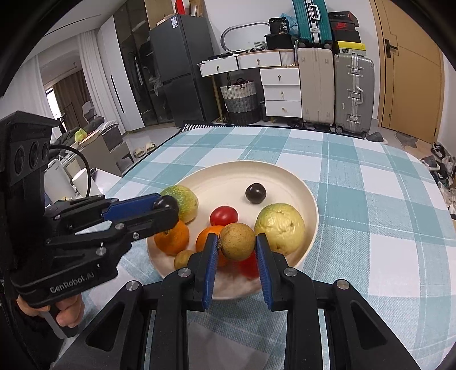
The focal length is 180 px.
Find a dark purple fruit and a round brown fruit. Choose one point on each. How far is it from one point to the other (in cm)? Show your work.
Dark purple fruit: at (255, 193), depth ≈ 21.8 cm
Round brown fruit: at (236, 239), depth ≈ 11.5 cm
Difference in the image plane ≈ 4.1 cm
Depth difference = 21.8 - 11.5 = 10.3 cm
Straight-line distance = √(difference in the image plane² + depth difference²) = √(4.1² + 10.3²) = 11.1 cm
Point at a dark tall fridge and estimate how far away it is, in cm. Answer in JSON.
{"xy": [197, 102], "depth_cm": 170.7}
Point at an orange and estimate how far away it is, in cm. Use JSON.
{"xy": [171, 242], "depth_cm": 17.0}
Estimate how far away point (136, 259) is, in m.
0.20
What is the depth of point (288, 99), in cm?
137.9
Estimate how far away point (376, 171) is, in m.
0.23
